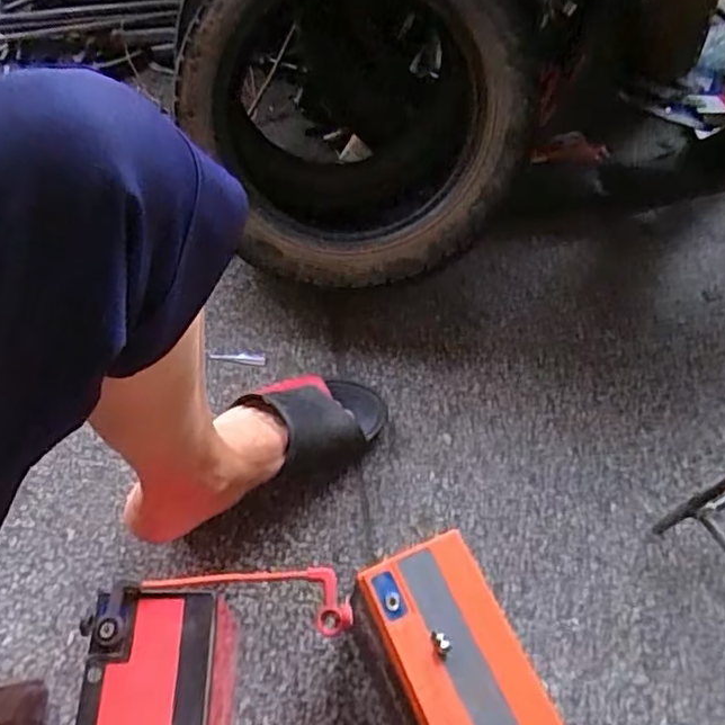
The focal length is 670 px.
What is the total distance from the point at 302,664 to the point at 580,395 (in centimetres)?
37.9

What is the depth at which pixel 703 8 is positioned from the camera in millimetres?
795

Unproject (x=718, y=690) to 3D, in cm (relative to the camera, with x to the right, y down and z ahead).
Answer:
(29.5, 26.9, 61.8)

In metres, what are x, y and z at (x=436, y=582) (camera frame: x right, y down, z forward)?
(0.047, 0.142, 0.466)

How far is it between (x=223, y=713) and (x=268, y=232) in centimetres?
44.0

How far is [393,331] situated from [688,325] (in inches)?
13.41

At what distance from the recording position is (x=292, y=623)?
605mm

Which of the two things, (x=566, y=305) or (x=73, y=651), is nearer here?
(x=73, y=651)

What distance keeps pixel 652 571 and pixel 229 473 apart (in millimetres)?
399

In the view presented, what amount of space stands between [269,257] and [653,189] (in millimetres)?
491

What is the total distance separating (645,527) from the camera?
2.207ft

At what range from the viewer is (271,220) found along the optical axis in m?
0.712

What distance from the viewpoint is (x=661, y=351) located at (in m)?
0.764

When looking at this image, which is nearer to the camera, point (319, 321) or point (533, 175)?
point (319, 321)

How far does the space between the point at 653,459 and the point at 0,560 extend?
2.070 ft

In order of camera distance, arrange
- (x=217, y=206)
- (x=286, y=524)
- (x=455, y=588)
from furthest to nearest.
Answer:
(x=286, y=524), (x=455, y=588), (x=217, y=206)

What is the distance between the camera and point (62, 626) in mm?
591

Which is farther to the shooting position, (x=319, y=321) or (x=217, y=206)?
(x=319, y=321)

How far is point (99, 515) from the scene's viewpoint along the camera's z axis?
0.637 metres

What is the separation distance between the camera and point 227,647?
1.939ft

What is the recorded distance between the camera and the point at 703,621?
0.643m

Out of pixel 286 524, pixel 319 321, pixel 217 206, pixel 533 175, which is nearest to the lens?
pixel 217 206

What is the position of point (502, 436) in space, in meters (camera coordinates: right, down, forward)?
(0.140, 0.072, 0.703)
